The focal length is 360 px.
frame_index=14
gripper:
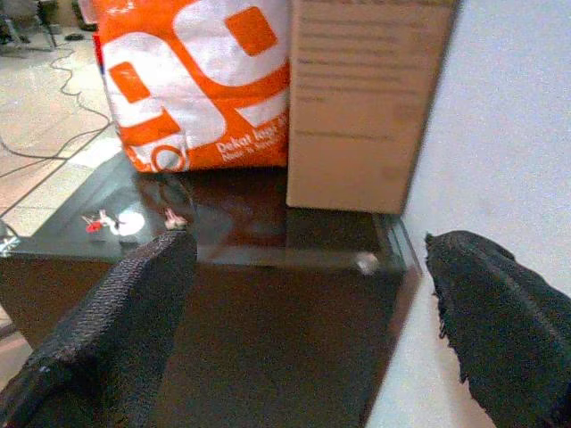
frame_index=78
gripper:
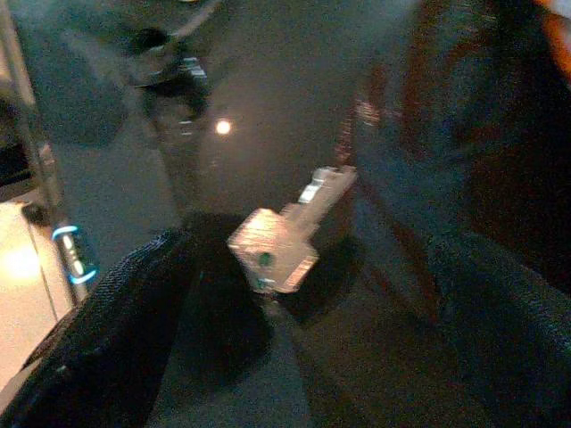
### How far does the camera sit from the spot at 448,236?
9.2 cm

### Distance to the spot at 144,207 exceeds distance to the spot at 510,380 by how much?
7.4 cm

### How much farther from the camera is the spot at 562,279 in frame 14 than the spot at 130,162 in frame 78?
8.4 cm

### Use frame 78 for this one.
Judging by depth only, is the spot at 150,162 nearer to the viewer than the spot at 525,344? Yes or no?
no

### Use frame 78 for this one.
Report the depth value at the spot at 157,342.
7.5 cm

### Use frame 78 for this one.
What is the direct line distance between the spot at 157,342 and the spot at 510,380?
7.0 cm

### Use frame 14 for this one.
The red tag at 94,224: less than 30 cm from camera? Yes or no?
no

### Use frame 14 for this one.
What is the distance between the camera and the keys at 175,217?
52.6 cm

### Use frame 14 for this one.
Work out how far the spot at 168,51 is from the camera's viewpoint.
51.3 cm

